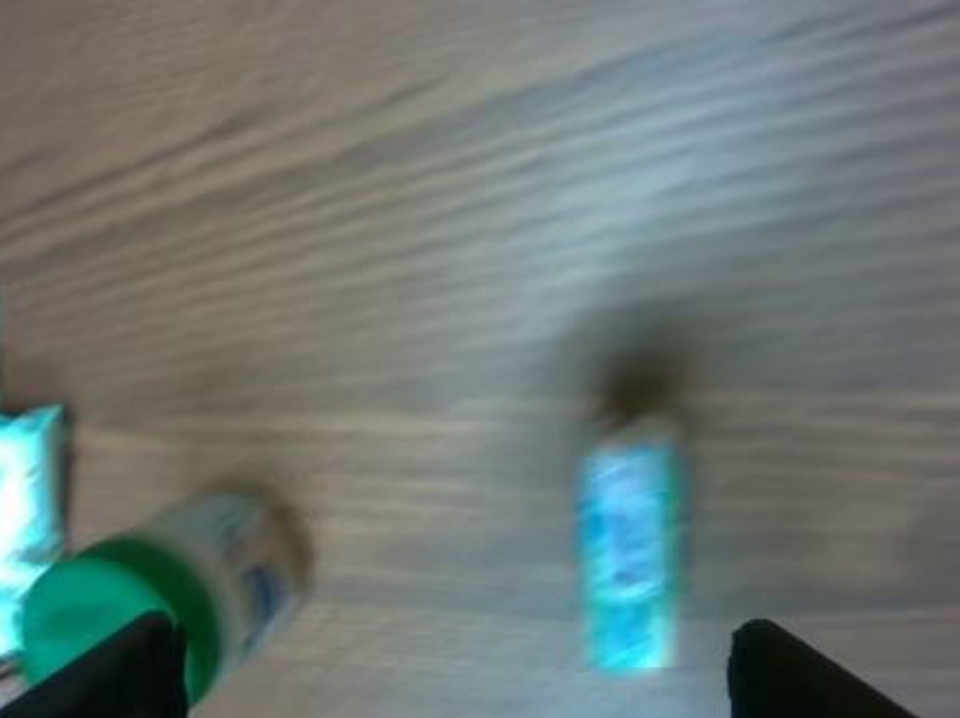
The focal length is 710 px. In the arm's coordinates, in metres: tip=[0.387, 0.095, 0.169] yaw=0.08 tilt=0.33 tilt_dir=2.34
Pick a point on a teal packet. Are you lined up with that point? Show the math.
Teal packet: at (629, 508)
Spot straight below the gripper: (582, 406)
Error right in the picture ~ 0.020 m
Error up in the picture ~ -0.019 m
Picture right, in the arm's axes = (cos(yaw), sin(yaw)) = (cos(0.08), sin(0.08)) = (0.997, 0.080)
Picture up, in the arm's axes = (-sin(yaw), cos(yaw)) = (-0.080, 0.997)
Move = error right * picture right + error up * picture up = 0.020 * (0.997, 0.080) + (-0.019) * (-0.080, 0.997) = (0.021, -0.017) m
New position = tip + move = (0.387, 0.095) + (0.021, -0.017) = (0.408, 0.078) m
Distance to move = sqrt(0.021**2 + (-0.017)**2) = 0.027 m
Lined up (within 0.02 m)? 0.027 >= 0.02, so no
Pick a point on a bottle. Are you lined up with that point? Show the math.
Bottle: at (205, 567)
Spot straight below the gripper: (582, 406)
Error right in the picture ~ -0.122 m
Error up in the picture ~ -0.051 m
Picture right, in the arm's axes = (cos(yaw), sin(yaw)) = (cos(0.08), sin(0.08)) = (0.997, 0.080)
Picture up, in the arm's axes = (-sin(yaw), cos(yaw)) = (-0.080, 0.997)
Move = error right * picture right + error up * picture up = -0.122 * (0.997, 0.080) + (-0.051) * (-0.080, 0.997) = (-0.118, -0.061) m
New position = tip + move = (0.387, 0.095) + (-0.118, -0.061) = (0.269, 0.034) m
Distance to move = sqrt((-0.118)**2 + (-0.061)**2) = 0.133 m
Lined up (within 0.02 m)? 0.133 >= 0.02, so no
